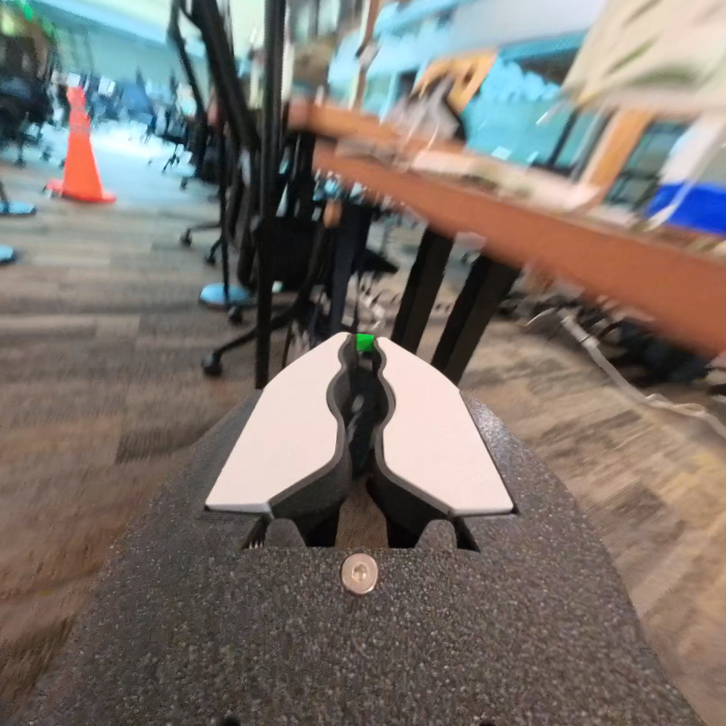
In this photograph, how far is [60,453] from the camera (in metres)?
0.699

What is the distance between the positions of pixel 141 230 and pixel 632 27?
2.541 m

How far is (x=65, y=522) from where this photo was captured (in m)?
0.592

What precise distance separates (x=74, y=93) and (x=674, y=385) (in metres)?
4.361

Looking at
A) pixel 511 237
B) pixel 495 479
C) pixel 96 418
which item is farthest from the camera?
pixel 96 418

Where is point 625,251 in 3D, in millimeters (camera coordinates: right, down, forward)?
(116, -49, 135)

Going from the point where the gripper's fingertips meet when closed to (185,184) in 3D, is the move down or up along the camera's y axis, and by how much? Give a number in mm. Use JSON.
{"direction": "up", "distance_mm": 2108}

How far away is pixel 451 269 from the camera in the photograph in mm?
2886

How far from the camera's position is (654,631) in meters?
0.659

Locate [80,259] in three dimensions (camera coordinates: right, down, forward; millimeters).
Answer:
(-1415, -518, 1525)

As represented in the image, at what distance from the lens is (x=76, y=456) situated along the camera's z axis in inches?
27.54

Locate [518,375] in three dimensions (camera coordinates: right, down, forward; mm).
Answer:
(754, 62, 1480)

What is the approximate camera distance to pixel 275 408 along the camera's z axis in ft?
0.287

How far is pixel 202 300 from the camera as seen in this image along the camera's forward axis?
1.409m

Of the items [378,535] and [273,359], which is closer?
[378,535]

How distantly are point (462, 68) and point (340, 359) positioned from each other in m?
0.751

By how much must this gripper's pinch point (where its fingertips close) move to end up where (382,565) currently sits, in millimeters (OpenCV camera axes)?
(3, 43, -93)

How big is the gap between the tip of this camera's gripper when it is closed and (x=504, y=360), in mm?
1624

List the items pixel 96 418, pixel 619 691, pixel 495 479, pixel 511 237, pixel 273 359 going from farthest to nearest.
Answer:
pixel 273 359
pixel 96 418
pixel 511 237
pixel 495 479
pixel 619 691

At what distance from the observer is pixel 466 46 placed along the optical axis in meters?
4.431

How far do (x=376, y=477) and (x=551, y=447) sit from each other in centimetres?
125.3

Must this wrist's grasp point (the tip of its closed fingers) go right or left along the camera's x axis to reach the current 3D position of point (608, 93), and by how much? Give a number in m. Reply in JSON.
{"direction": "right", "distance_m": 0.380}

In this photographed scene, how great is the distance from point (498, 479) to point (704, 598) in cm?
118.7

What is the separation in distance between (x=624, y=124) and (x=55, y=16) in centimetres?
642.5

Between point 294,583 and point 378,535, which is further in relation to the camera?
point 378,535

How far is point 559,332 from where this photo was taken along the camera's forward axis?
82.87 inches

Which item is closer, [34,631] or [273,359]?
[34,631]
